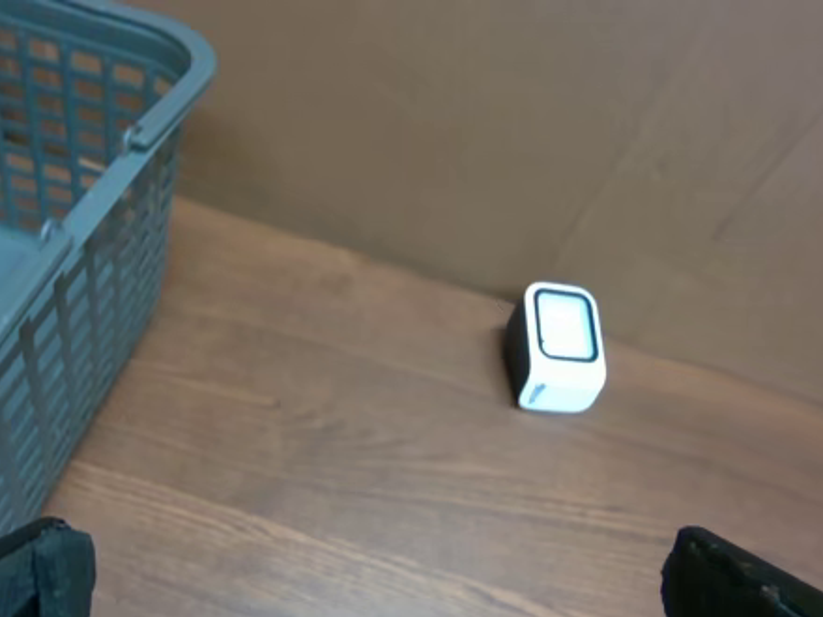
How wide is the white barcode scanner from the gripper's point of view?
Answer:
~4.1 inches
